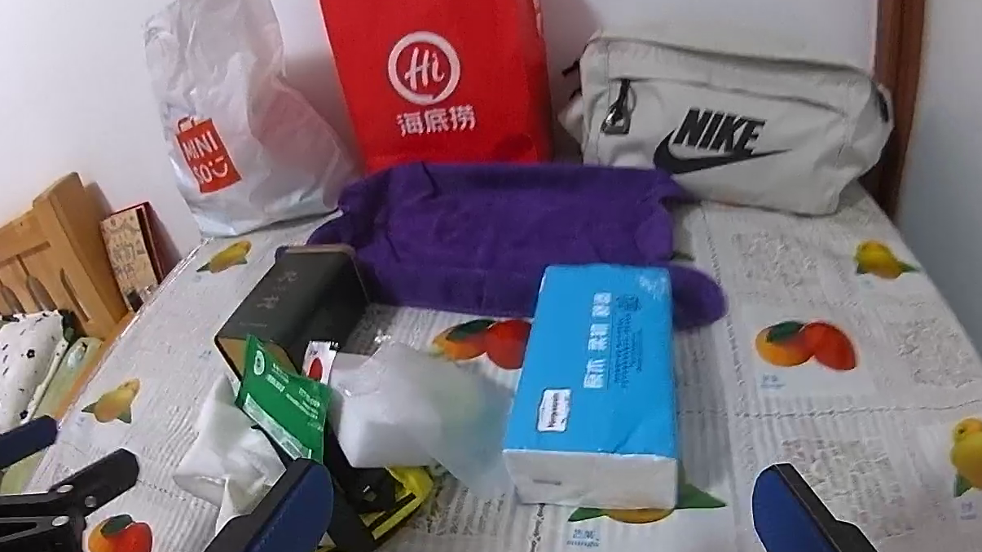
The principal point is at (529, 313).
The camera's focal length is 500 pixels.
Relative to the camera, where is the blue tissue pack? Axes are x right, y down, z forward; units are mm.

[26, 49, 248]

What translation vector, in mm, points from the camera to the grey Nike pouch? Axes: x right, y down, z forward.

[214, -205, 455]

